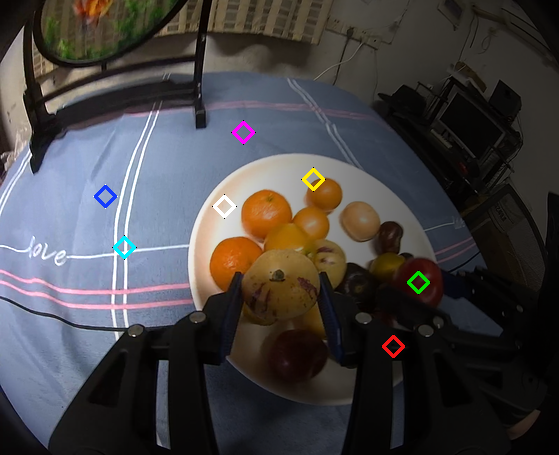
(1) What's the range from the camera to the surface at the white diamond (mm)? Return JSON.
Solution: {"answer_mm": 187}
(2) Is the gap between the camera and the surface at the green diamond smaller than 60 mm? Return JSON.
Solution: {"answer": false}
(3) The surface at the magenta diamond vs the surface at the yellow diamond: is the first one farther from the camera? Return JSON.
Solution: {"answer": true}
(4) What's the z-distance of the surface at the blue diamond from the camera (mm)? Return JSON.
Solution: {"answer_mm": 183}
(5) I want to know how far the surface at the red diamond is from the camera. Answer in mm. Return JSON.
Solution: {"answer_mm": 63}
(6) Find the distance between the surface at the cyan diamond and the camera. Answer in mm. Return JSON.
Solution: {"answer_mm": 164}
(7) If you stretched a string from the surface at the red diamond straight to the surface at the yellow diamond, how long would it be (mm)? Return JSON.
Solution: {"answer_mm": 208}
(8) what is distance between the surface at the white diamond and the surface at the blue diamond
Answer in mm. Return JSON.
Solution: {"answer_mm": 150}
